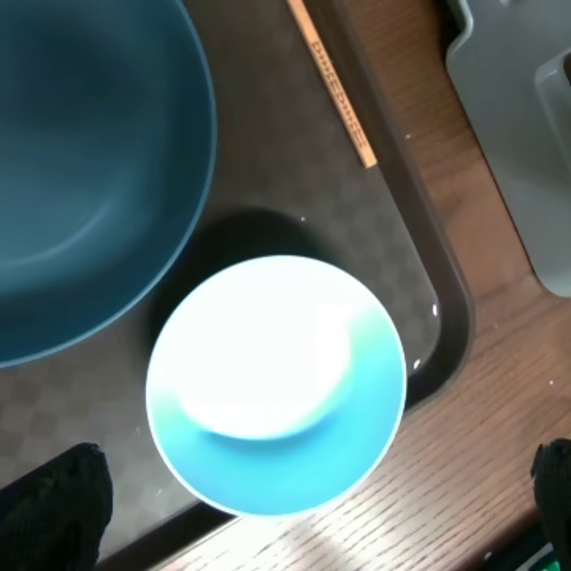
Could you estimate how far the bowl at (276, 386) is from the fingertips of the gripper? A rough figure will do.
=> 18 cm
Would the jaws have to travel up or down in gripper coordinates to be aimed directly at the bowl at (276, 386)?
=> down
